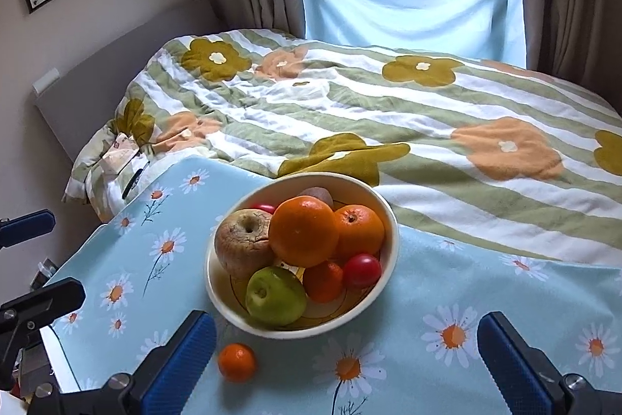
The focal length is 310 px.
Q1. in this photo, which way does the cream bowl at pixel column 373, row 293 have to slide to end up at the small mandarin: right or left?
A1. left

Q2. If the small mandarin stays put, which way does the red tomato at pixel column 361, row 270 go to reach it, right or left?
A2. left

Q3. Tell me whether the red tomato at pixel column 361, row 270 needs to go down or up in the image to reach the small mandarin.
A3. down

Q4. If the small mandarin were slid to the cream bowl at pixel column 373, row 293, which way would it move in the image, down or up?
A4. up

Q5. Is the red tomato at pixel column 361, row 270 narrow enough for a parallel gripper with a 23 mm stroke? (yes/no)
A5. no

